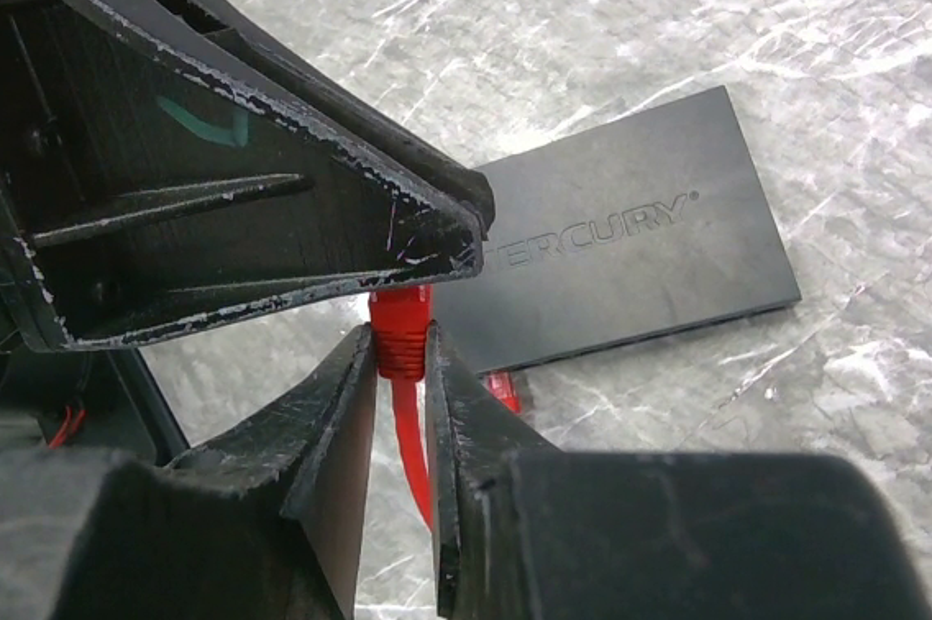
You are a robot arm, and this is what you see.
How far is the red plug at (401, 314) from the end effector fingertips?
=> The distance from the fingertips to the red plug at (401, 314) is 0.015 metres.
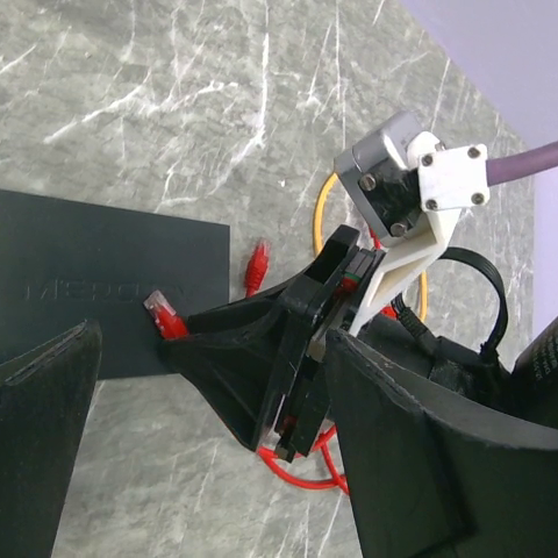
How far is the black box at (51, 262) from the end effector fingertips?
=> The distance from the fingertips to the black box at (51, 262) is 0.129 metres.
